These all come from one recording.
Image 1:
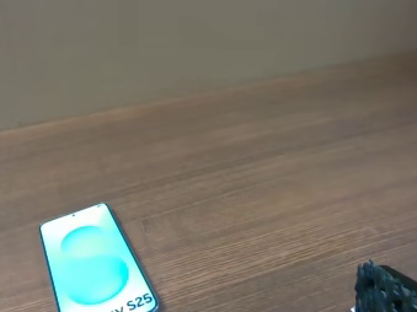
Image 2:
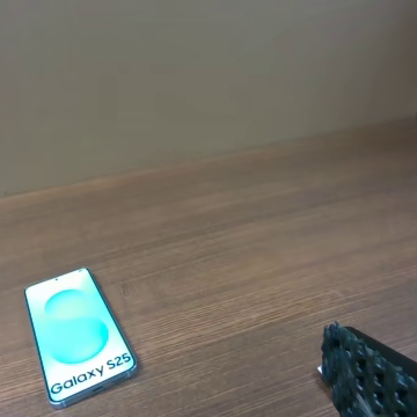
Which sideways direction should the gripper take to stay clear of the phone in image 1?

right

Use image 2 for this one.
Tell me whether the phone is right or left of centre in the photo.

left

